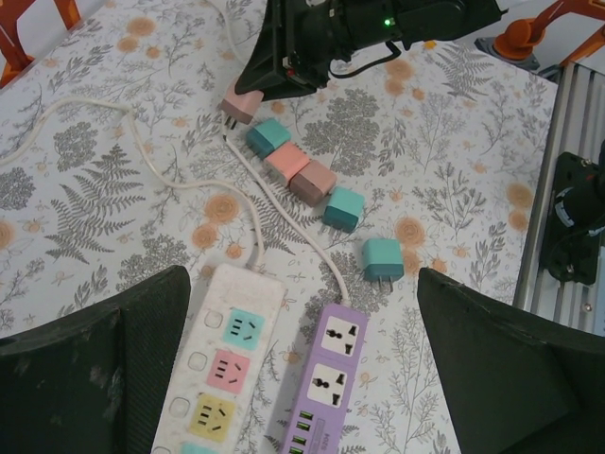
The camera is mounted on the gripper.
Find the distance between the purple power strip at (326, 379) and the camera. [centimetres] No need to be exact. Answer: Maybe 36 centimetres.
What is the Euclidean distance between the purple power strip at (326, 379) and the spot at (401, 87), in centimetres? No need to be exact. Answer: It's about 44 centimetres.
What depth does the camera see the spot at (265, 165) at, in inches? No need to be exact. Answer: Around 19 inches.
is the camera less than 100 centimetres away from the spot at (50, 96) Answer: Yes.
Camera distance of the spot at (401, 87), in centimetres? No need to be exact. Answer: The depth is 57 centimetres.
